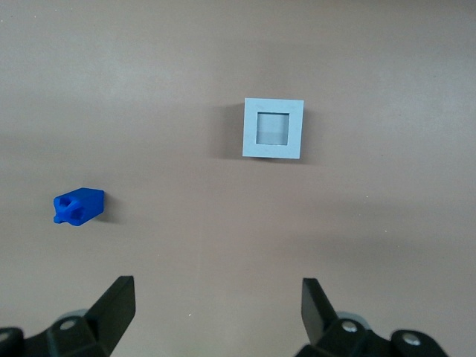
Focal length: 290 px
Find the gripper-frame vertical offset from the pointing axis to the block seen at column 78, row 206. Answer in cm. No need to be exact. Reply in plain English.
The up/down move of the end effector in its own frame that lines it up with the block seen at column 78, row 206 is 3 centimetres down.
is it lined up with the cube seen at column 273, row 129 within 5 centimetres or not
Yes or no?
No
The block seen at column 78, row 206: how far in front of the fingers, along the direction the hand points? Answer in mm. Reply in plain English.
Only counting the approach direction, the block seen at column 78, row 206 is forward of the fingertip plane by 319 millimetres.
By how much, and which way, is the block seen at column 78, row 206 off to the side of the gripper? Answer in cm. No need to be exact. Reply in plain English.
With respect to the gripper tips, the lateral displacement of the block seen at column 78, row 206 is 26 centimetres to the left.
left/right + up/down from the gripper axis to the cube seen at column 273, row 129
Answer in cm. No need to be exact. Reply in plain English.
To center the cube seen at column 273, row 129 on the tool axis, the gripper moves 6 centimetres to the right and 9 centimetres up.
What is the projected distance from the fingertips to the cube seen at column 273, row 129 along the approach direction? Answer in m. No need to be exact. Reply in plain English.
The along-axis distance from the fingertips to the cube seen at column 273, row 129 works out to 0.32 metres.
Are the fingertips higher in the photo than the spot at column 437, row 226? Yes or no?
No.
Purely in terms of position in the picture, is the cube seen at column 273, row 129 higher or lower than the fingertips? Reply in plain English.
The cube seen at column 273, row 129 is higher in the picture.
